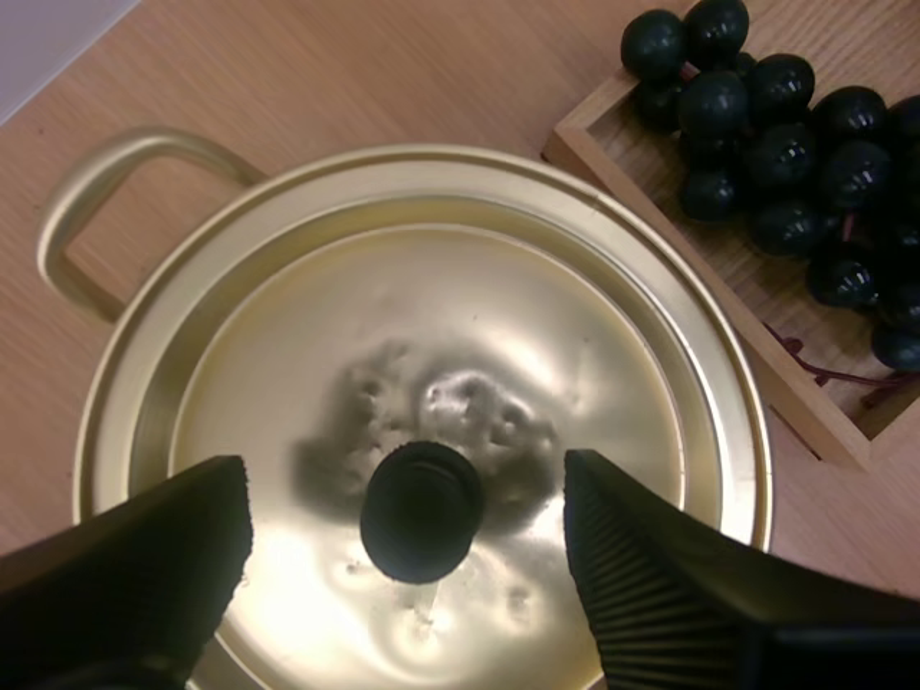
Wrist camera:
Query: Which is at less depth: the small round black knob seen at (x=420, y=509) or the lid seen at (x=433, y=318)? Tell me briefly.
Result: The small round black knob.
Query: What's the small round black knob seen at (x=420, y=509)'s width? Tell me briefly.
Result: Around 0.024 m across.
